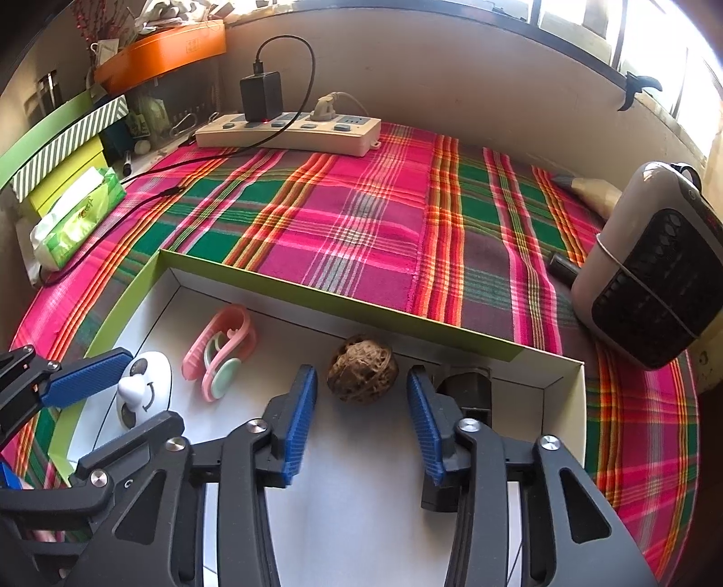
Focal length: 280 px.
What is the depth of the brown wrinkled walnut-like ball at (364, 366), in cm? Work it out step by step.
Real size ≈ 2.8 cm
Edge pixels: (347, 401), (377, 341)
Apparent size = √((377 − 347)² + (401 − 341)²) = 67 px
Depth = focal length × real size ÷ apparent size = 280 × 2.8 ÷ 67 = 11.7 cm
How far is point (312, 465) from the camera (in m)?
0.11
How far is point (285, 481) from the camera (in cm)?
6.4
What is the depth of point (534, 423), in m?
0.12
